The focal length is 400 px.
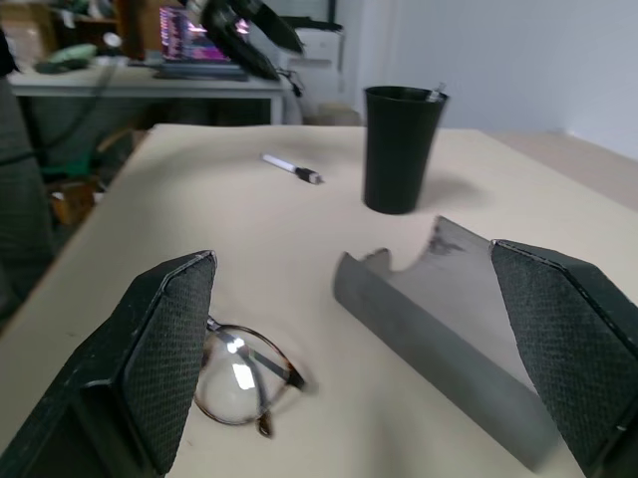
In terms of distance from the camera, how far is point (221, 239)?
344 millimetres

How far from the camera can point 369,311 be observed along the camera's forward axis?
25.1 centimetres

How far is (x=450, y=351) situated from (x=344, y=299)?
80 mm

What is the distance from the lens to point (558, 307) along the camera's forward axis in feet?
0.240

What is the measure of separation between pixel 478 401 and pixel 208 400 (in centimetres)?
13.8

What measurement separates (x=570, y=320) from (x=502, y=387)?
141 mm

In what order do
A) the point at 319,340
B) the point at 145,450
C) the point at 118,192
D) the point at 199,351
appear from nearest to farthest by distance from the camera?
the point at 145,450 → the point at 199,351 → the point at 319,340 → the point at 118,192

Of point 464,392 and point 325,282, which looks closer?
point 464,392

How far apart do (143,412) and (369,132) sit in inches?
13.96

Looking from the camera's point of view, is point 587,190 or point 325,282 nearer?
point 325,282

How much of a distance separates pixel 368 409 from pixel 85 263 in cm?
24.3

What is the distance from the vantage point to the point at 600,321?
0.063 metres

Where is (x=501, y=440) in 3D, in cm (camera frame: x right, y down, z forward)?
(9.1, 9.8, 18.7)

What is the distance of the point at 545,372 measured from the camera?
77 millimetres

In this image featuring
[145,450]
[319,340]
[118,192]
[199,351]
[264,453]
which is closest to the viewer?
[145,450]

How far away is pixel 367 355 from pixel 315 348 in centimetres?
3.1

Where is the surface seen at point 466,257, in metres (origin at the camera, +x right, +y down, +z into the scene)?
(0.114, 0.015, 0.294)

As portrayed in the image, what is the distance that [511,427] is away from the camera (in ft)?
0.602

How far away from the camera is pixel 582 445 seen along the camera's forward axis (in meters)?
0.067

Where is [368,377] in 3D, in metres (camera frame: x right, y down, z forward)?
(0.031, 0.079, 0.221)

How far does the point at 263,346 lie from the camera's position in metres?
0.238

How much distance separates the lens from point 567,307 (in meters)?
0.070

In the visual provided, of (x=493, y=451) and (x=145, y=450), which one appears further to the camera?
(x=493, y=451)
